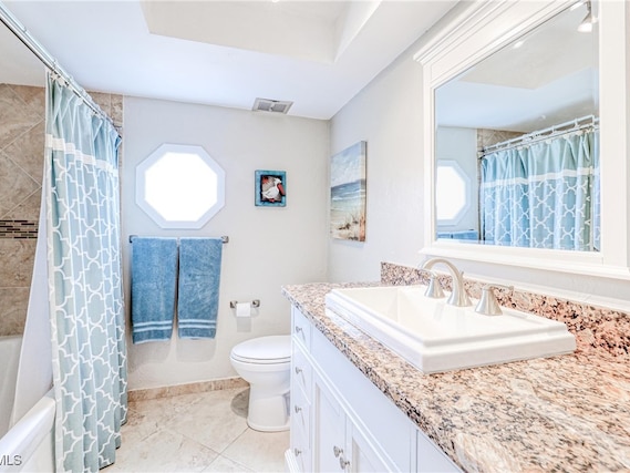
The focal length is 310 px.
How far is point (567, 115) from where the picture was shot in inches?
36.4

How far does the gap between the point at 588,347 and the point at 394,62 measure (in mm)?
1502

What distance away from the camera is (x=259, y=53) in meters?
1.60

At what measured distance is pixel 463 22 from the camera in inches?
47.4

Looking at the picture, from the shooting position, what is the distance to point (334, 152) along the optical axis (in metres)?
2.49

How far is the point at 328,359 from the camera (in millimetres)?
1074

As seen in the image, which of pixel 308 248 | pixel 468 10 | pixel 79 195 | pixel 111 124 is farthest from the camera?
pixel 308 248

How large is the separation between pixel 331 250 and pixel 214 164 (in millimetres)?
1125

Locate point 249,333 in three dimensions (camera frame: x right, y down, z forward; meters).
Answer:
(-0.51, 0.76, 2.41)

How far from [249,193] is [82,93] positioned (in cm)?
117

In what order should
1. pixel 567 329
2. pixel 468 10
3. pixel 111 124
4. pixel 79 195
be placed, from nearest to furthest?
pixel 567 329 → pixel 468 10 → pixel 79 195 → pixel 111 124

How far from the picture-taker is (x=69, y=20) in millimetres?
1318

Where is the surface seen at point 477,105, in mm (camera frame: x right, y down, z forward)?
(619, -500, 1232)

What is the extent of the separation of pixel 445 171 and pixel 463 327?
26.0 inches

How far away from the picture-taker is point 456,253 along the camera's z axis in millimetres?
1270

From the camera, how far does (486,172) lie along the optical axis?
1.20 m

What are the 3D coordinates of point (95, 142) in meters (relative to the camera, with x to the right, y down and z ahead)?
(-1.21, -0.52, 1.66)

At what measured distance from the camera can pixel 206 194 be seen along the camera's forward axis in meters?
2.29

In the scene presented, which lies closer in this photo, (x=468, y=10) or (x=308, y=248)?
(x=468, y=10)

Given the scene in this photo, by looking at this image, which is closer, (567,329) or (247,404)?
(567,329)

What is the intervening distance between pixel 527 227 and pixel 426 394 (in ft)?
2.34

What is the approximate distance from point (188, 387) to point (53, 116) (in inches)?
75.1
